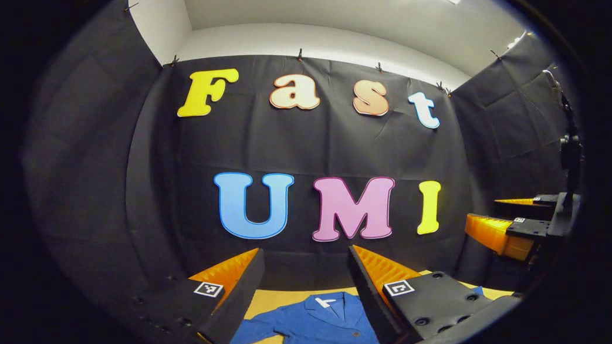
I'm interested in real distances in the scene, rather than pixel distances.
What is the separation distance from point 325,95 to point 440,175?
2.422 ft

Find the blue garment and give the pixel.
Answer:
(319, 327)

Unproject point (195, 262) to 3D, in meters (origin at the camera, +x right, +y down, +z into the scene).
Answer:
(-0.517, 0.485, 0.672)

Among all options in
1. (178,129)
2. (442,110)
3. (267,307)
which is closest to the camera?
(267,307)

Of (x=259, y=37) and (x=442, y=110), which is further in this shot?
(x=259, y=37)

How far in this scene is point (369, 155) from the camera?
2.533ft

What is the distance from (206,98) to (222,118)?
17.0 centimetres

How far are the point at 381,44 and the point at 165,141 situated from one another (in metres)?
1.971

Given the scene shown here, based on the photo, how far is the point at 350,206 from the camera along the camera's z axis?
0.740 m

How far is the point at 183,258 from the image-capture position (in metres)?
0.665

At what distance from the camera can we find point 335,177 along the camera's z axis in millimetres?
753

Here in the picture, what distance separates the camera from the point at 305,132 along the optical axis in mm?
777

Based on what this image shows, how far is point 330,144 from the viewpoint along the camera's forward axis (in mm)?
771

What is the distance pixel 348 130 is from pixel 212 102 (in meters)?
0.654

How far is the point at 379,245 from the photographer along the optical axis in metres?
0.734

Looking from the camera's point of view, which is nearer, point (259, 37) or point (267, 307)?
point (267, 307)

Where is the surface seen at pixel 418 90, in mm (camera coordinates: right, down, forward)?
(675, -551, 876)

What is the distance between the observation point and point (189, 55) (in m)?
1.023

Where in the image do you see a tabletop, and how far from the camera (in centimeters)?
(266, 301), 61.4 centimeters
